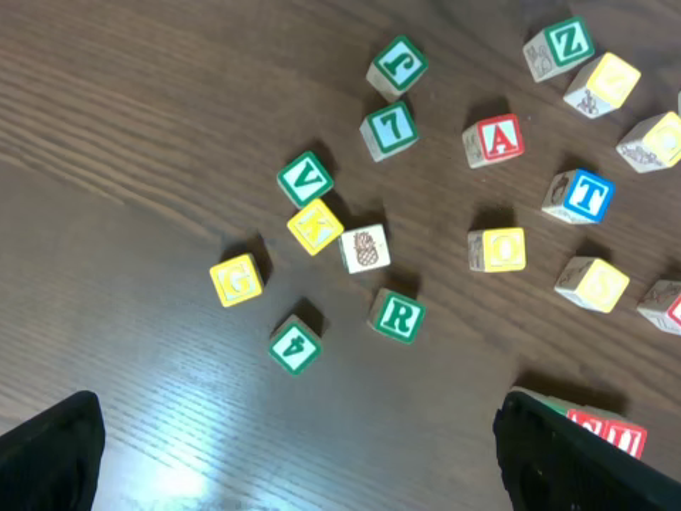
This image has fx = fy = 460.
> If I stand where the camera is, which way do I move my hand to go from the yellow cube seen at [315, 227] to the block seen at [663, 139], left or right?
right
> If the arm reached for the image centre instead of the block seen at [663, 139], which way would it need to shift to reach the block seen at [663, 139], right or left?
right
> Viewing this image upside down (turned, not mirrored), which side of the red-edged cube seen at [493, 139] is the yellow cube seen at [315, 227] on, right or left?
right
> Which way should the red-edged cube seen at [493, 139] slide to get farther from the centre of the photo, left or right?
right
